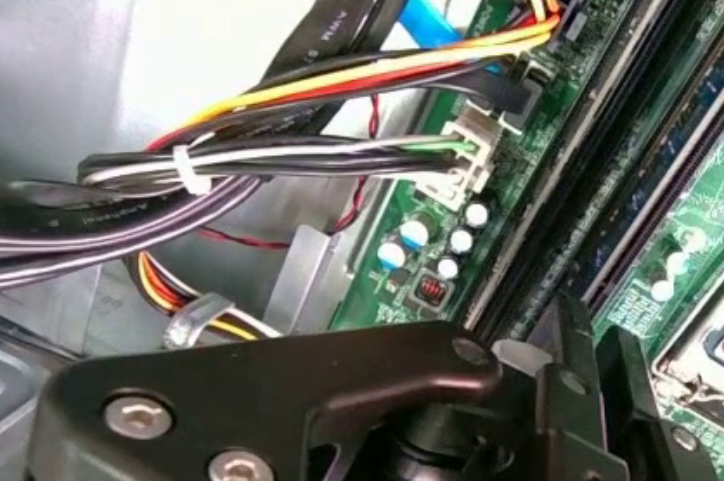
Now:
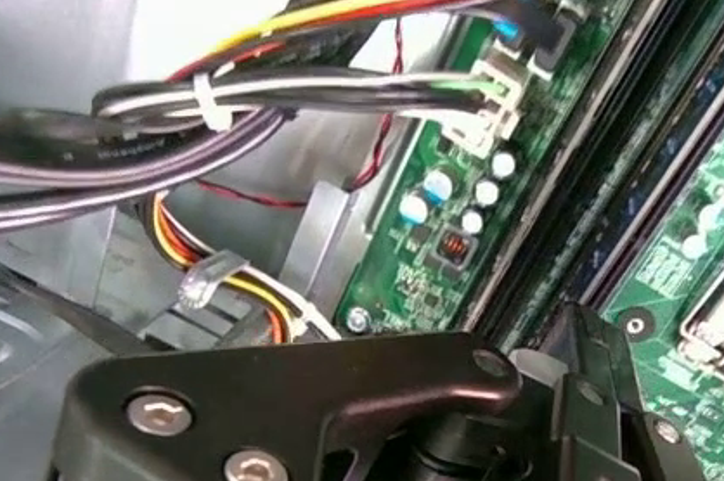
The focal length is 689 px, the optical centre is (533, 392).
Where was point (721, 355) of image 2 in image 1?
[691, 392]
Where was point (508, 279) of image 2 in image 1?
[484, 320]
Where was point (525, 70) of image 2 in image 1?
[496, 124]
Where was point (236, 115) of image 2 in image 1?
[215, 180]
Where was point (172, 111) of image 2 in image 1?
[153, 179]
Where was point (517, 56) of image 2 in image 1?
[488, 113]
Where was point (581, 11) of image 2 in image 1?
[549, 70]
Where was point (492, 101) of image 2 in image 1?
[464, 158]
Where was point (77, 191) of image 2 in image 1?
[62, 254]
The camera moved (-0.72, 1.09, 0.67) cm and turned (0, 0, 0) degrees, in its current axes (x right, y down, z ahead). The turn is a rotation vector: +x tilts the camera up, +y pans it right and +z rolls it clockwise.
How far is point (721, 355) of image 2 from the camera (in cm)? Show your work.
In image 1: (691, 392)
Lens distortion: small
Without the rotation = (691, 392) rotated by (0, 0, 0) degrees = (691, 392)
Parallax in y = 392 − 355 = 37 px
Pixels from centre = 392 − 392 = 0 px
Depth = (focal length × move down − pixels from centre × move ahead) / parallax = (689 × 1.09 − 0 × 0.67) / 37 = (751.01 − 0) / 37 = 751.01 / 37 = 20.3 cm
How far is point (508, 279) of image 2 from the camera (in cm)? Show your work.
In image 1: (484, 320)
Lens distortion: small
Without the rotation = (484, 320) rotated by (0, 0, 0) degrees = (484, 320)
Parallax in y = 320 − 279 = 41 px
Pixels from centre = 320 − 392 = -72 px
Depth = (focal length × move down − pixels from centre × move ahead) / parallax = (689 × 1.09 − (-72) × 0.67) / 41 = (751.01 − (-48.24)) / 41 = 799.25 / 41 = 19.5 cm
